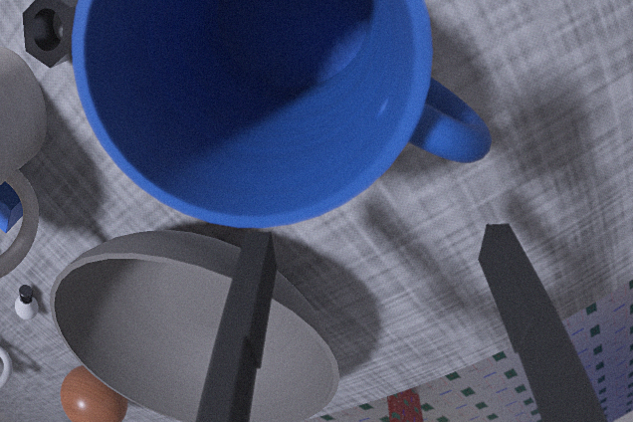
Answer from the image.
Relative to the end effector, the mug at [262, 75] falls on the left.
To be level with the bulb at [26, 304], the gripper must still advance 5.9 cm.
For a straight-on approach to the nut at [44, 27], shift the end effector 15.4 cm to the left and 7.0 cm up.
